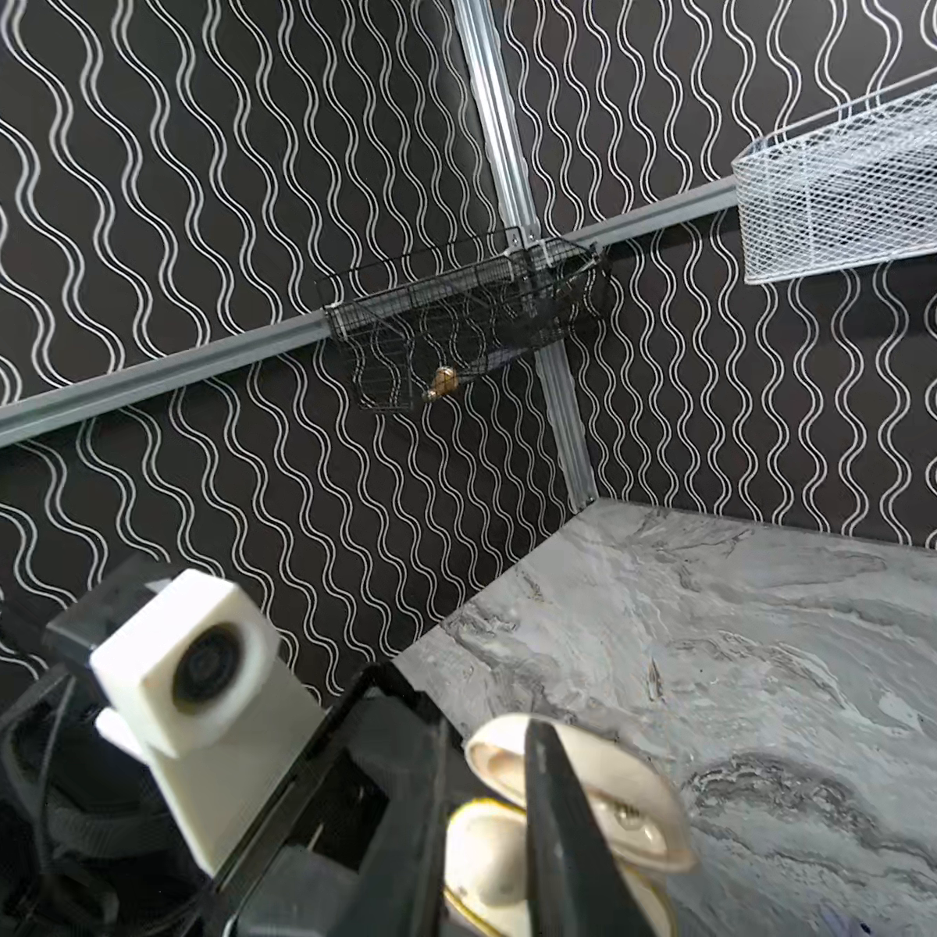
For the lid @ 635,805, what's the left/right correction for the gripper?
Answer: right 3.3 centimeters
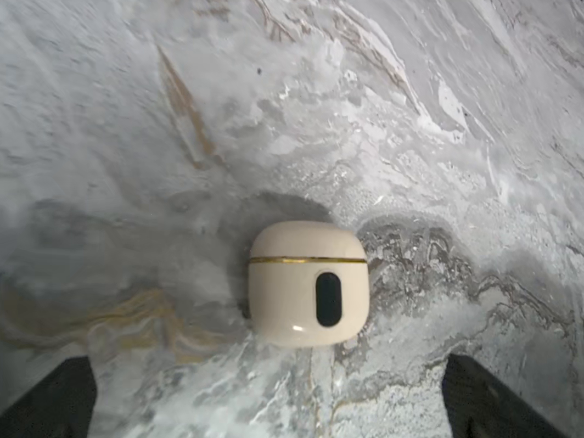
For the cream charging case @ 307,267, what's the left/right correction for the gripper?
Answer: right 1.5 centimeters
